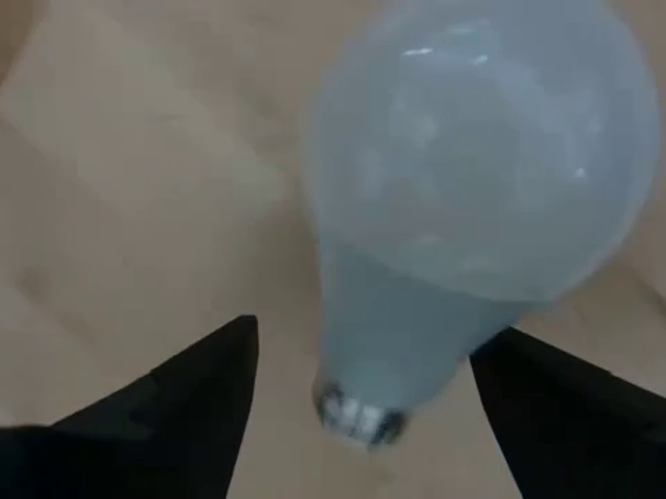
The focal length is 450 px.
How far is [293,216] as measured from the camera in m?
0.122

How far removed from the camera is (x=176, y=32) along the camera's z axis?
0.384 ft

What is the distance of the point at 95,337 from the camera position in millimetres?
139

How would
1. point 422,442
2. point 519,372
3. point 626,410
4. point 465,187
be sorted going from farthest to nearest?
point 422,442 → point 465,187 → point 519,372 → point 626,410

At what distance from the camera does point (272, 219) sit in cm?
12.3

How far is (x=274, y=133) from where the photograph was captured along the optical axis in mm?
118

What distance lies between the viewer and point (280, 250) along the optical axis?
0.124 meters

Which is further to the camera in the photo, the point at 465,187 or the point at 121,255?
the point at 121,255

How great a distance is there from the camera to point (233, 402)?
0.275 ft

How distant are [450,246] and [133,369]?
104 millimetres

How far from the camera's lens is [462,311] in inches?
4.51

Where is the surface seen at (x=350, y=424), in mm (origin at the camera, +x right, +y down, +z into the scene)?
(5, 48, 123)

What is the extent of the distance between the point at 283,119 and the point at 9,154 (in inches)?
3.43

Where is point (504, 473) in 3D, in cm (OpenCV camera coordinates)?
(4.8, 6.2, 12.5)

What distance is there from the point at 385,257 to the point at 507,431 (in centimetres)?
4.8

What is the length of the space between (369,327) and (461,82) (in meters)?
0.064

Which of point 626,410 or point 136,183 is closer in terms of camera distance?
point 626,410

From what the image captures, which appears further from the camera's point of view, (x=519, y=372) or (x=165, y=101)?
(x=165, y=101)

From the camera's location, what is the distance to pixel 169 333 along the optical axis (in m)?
0.135

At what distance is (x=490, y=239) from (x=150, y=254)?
9.4cm

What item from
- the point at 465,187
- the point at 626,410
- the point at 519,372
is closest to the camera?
the point at 626,410

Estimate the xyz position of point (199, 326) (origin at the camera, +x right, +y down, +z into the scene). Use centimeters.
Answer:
(-4.0, 2.3, 13.3)

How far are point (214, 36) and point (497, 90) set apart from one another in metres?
0.071
